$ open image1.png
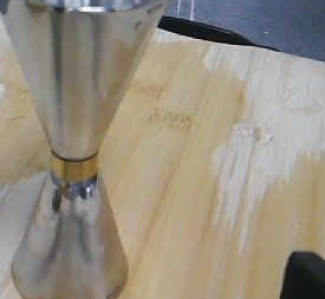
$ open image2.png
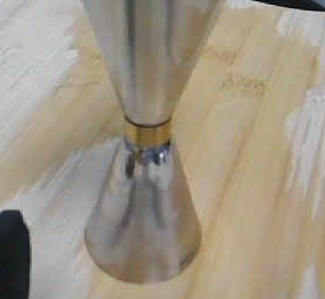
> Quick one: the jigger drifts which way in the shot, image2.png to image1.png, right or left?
left
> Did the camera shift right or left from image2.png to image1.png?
right
